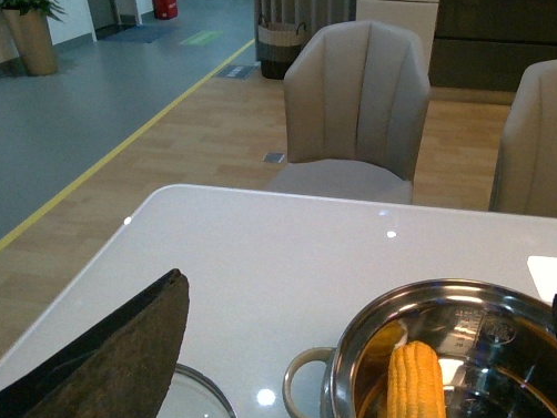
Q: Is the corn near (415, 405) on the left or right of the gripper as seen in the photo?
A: right
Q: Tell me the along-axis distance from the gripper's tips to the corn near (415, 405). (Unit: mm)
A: 137 mm
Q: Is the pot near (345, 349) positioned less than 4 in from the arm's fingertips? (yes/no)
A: no
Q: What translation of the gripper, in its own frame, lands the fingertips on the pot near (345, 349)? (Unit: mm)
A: 5 mm to the right, 211 mm down, 165 mm forward
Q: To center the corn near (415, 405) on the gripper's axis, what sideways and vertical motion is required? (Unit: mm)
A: 58 mm to the right, 240 mm down
